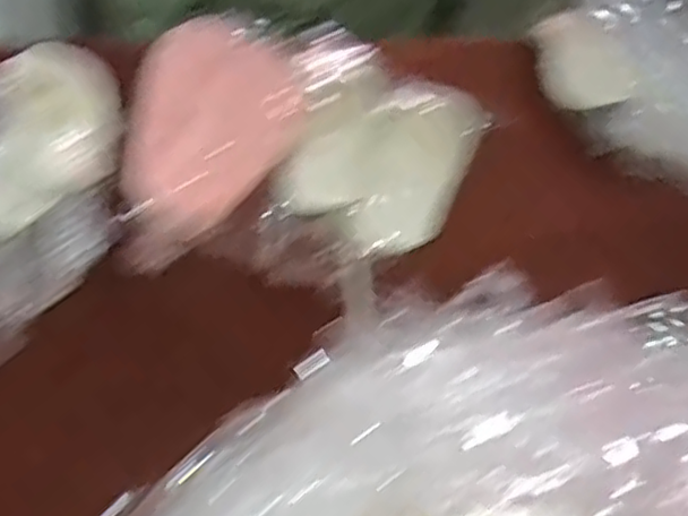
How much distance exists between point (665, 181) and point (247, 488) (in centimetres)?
55.8

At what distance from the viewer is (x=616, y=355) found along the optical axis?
573 mm

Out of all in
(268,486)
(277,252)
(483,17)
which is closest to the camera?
(268,486)

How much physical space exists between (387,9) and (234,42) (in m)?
1.11

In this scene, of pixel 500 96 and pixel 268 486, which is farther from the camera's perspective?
pixel 500 96

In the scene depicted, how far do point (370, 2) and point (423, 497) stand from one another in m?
1.54

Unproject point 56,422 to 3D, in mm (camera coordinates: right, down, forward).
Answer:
(-255, 146, 693)

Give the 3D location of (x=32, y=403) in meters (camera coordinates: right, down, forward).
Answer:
(-0.276, 0.129, 0.693)

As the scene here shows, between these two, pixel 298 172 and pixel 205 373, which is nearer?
pixel 205 373

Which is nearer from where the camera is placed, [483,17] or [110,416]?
[110,416]

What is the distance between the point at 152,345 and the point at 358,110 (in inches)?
13.09

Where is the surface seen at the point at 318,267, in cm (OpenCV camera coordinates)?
(-2.5, 1.0, 76.5)

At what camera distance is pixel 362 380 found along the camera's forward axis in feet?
1.92

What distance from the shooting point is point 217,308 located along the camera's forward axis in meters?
0.73

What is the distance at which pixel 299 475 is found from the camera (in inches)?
21.75

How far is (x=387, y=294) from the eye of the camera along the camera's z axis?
0.71m

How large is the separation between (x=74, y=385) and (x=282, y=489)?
260mm

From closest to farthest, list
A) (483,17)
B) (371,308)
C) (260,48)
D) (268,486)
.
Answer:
1. (268,486)
2. (371,308)
3. (260,48)
4. (483,17)

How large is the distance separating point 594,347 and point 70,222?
45.9 cm

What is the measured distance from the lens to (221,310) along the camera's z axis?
73.0 centimetres

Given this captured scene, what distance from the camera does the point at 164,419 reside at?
714 millimetres

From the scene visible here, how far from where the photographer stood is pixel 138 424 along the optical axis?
71.0cm

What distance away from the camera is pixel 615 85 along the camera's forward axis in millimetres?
908
